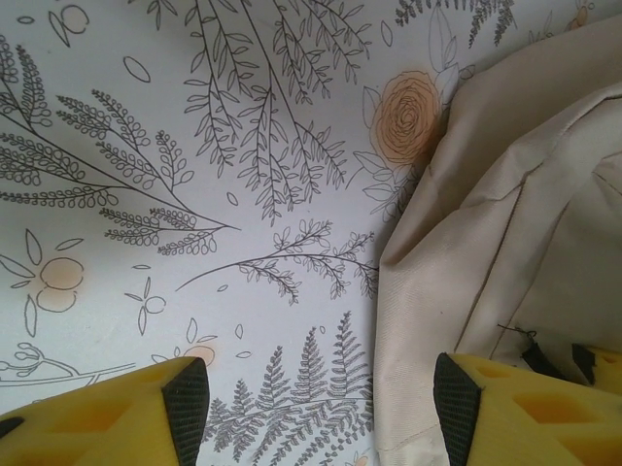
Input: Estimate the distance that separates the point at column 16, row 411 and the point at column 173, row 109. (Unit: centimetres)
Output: Roughly 8.1 cm
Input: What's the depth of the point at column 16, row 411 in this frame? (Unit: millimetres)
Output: Roughly 66 mm
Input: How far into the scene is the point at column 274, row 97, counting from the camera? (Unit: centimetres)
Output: Roughly 12.5 cm
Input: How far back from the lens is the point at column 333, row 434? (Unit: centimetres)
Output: Roughly 21.1 cm
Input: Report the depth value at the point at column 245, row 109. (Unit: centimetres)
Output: Roughly 12.1 cm
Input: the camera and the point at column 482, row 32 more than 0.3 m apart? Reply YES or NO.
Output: NO
